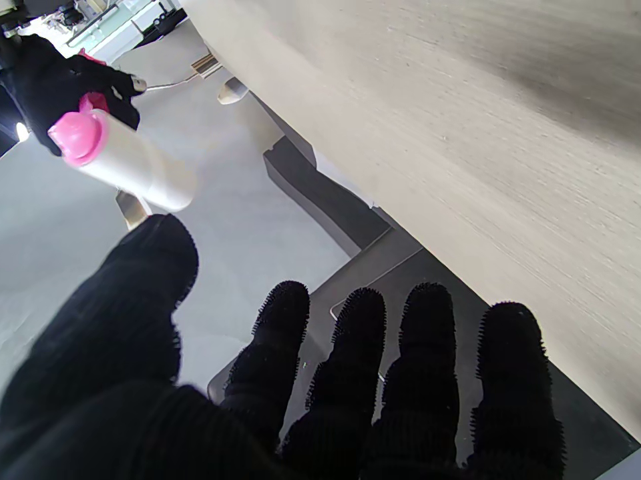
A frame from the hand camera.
Question: I'd like to know which is nearer the camera: pixel (23, 265) or pixel (13, 417).
Answer: pixel (13, 417)

Question: I'd like to know which is nearer the camera: pixel (382, 285) or pixel (423, 368).
Answer: pixel (423, 368)

Question: I'd like to know which is nearer the camera: pixel (85, 254) or pixel (1, 49).
Answer: pixel (1, 49)

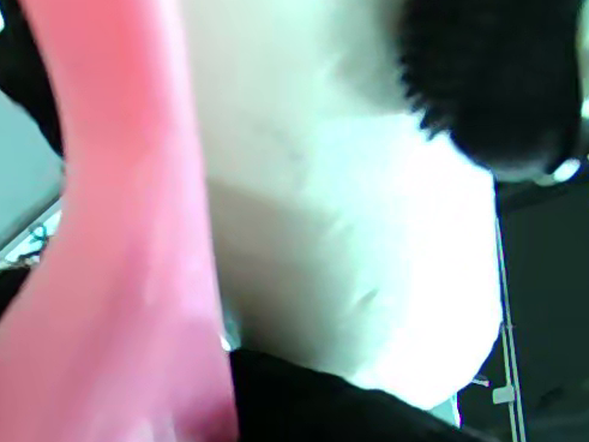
Question: I'd like to know which is nearer the camera: pixel (521, 46) or pixel (529, 260).
Answer: pixel (521, 46)

Question: I'd like to know which is nearer the camera: pixel (574, 328) or pixel (0, 101).
Answer: pixel (0, 101)

Question: I'd like to know which is nearer the camera: pixel (35, 233) or pixel (361, 7).
Answer: pixel (361, 7)

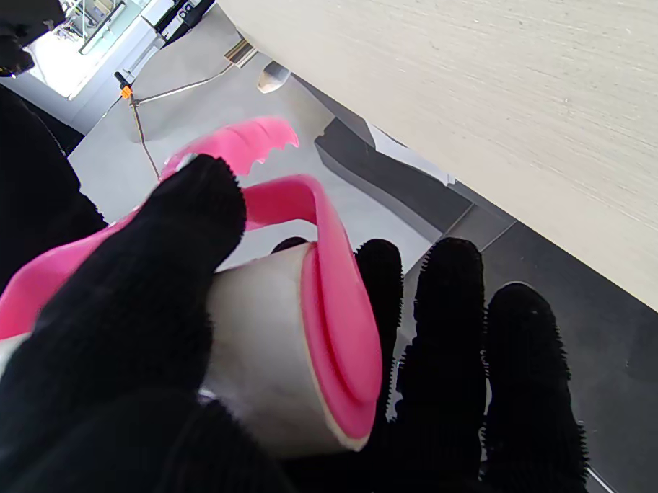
Question: I'd like to know which is nearer the camera: pixel (485, 128) or pixel (439, 233).
Answer: pixel (485, 128)

Question: I'd like to know which is nearer the camera: pixel (403, 169) or pixel (611, 139).
Answer: pixel (611, 139)

Question: I'd like to know which is nearer the camera: pixel (113, 135) or pixel (484, 206).
Answer: pixel (484, 206)

